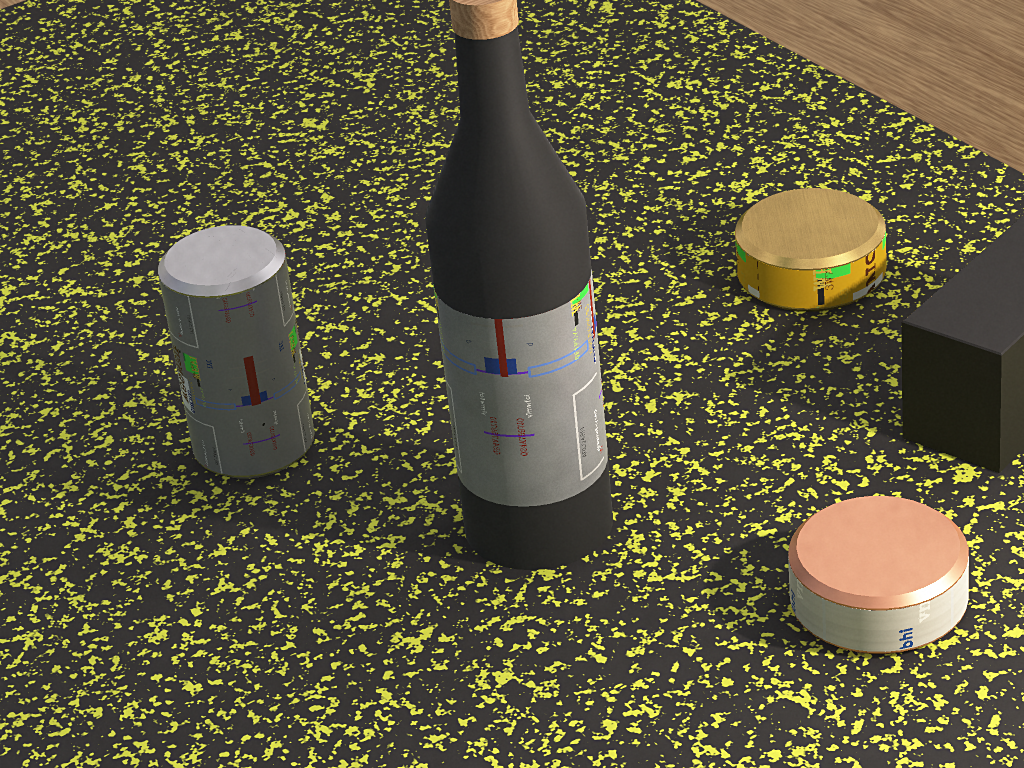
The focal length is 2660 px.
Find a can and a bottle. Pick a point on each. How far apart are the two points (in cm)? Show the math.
Can: at (237, 350), depth: about 135.9 cm
Bottle: at (516, 315), depth: about 123.8 cm
Difference in the image plane: about 14.3 cm
Depth difference = 135.9 - 123.8 = 12.1 cm
Total distance = sqrt(difference in the image plane^2 + depth difference^2) = sqrt(14.3^2 + 12.1^2) = 18.7 cm
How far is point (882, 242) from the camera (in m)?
1.491
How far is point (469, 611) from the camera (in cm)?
130.2
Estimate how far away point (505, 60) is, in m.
1.191
